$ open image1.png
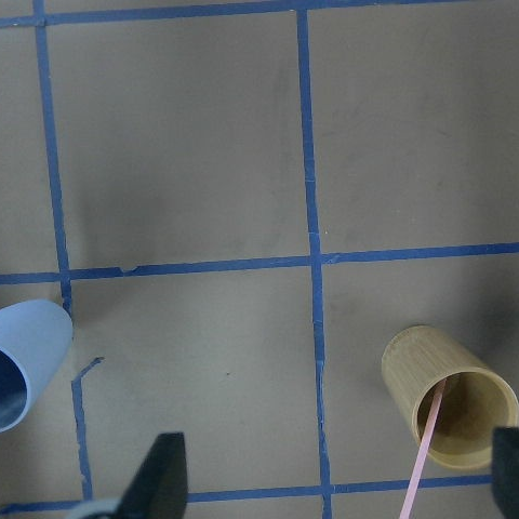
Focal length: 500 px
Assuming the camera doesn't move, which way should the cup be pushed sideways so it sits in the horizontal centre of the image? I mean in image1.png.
Right

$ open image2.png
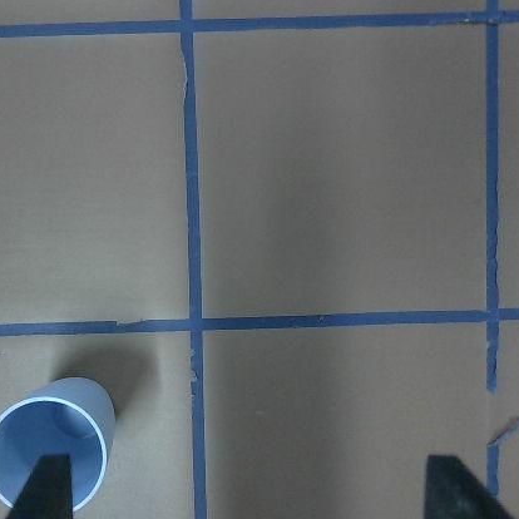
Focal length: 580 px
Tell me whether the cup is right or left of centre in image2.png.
Left

